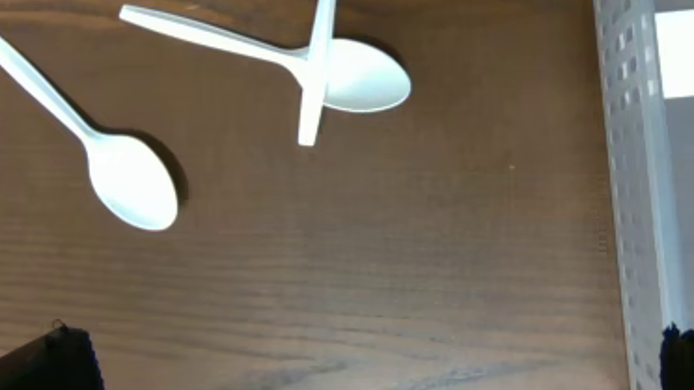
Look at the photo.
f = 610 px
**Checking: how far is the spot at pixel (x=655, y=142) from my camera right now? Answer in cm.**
21.8 cm

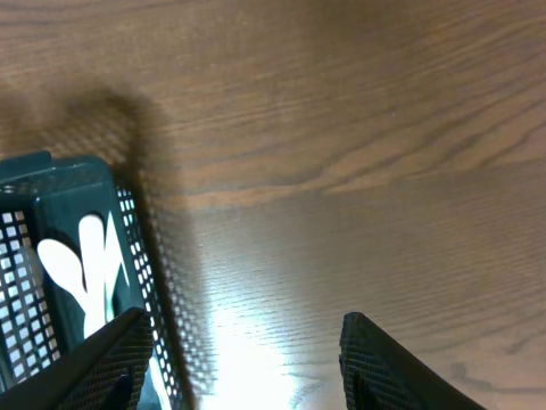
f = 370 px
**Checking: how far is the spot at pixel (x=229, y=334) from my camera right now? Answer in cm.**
35.7 cm

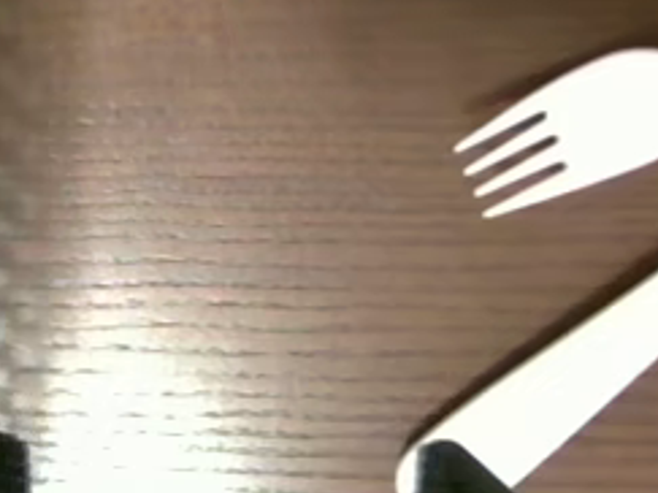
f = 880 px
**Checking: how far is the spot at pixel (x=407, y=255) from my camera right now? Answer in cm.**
21.0 cm

